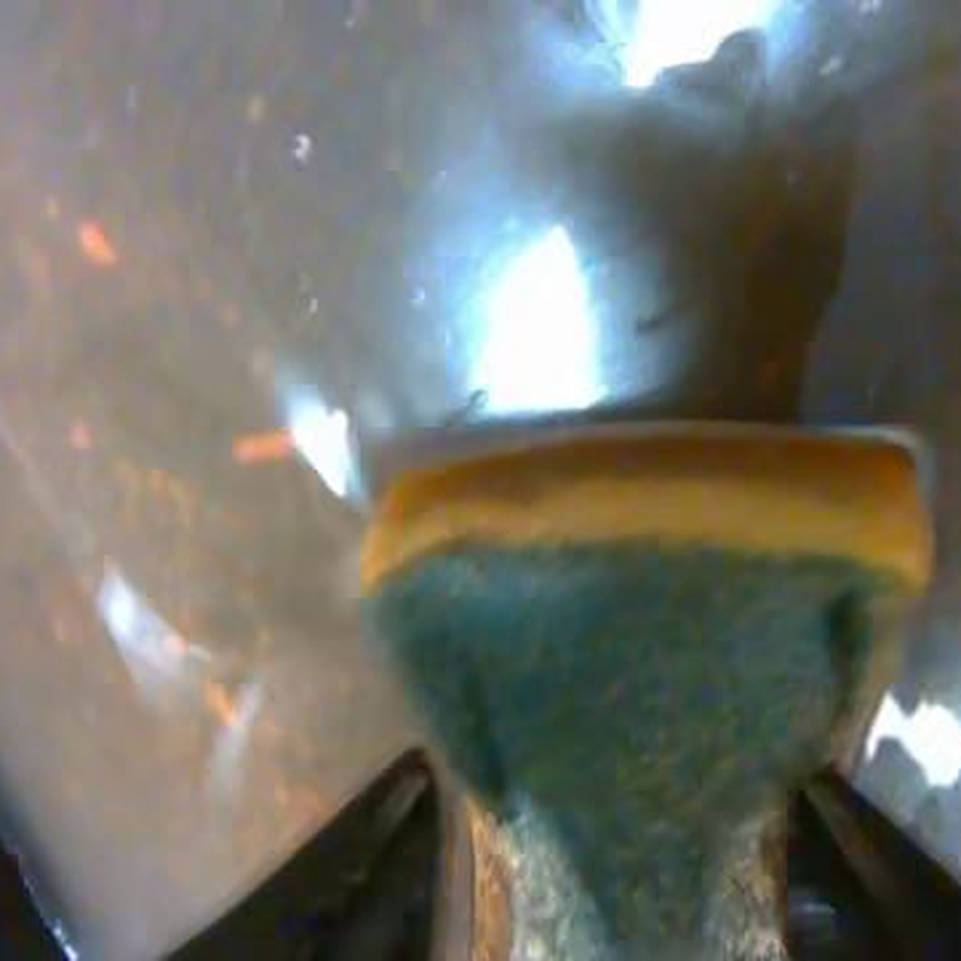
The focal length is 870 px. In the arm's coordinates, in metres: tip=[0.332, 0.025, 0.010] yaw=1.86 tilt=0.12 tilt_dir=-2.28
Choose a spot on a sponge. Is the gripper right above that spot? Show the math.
Sponge: pixel (644, 642)
Spot straight below the gripper: (607, 795)
Error right in the picture ≈ 0.004 m
Error up in the picture ≈ 0.024 m
Picture right, in the arm's axes = (cos(yaw), sin(yaw)) = (cos(1.86), sin(1.86)) = (-0.285, 0.958)
Picture up, in the arm's axes = (-sin(yaw), cos(yaw)) = (-0.958, -0.285)
Move = error right × picture right + error up × picture up = 0.004 × (-0.285, 0.958) + 0.024 × (-0.958, -0.285) = (-0.024, -0.003) m
New position = tip + move = (0.332, 0.025) + (-0.024, -0.003) = (0.308, 0.022) m
Distance to move = √((-0.024)² + (-0.003)²) = 0.024 m
Lined up (within 0.02 m)? 0.024 ≥ 0.02, so no
